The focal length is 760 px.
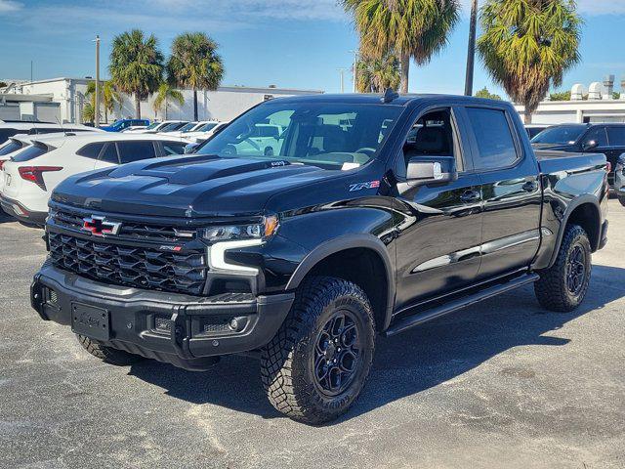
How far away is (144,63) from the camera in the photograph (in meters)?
49.8

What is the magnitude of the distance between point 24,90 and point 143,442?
271ft

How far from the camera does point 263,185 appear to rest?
4184 mm

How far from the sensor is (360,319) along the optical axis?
14.6ft

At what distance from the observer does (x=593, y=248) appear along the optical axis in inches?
291

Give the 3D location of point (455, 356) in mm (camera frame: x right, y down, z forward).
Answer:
(1073, 912, 5711)

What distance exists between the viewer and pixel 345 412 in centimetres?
448

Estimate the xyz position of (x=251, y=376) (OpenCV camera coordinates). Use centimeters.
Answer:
(-41, 96, 514)

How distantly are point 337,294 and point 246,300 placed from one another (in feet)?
2.03

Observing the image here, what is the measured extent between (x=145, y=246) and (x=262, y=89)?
71814 mm

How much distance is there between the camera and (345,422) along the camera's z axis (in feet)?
14.5

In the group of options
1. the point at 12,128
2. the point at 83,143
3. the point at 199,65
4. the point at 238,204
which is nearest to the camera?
the point at 238,204

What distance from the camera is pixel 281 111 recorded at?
565 cm

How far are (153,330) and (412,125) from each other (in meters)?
2.24

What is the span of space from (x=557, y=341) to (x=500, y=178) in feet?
4.73

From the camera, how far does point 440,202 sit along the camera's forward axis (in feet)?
16.7

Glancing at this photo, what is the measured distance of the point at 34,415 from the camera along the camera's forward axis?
438 cm

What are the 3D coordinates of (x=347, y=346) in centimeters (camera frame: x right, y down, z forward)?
(20, 65, 444)

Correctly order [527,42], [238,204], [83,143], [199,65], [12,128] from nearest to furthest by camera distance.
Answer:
[238,204] < [83,143] < [12,128] < [527,42] < [199,65]

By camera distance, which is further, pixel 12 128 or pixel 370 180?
pixel 12 128

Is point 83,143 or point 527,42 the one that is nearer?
point 83,143

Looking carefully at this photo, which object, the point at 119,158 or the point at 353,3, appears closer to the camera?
the point at 119,158

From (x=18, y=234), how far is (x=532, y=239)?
8025 millimetres
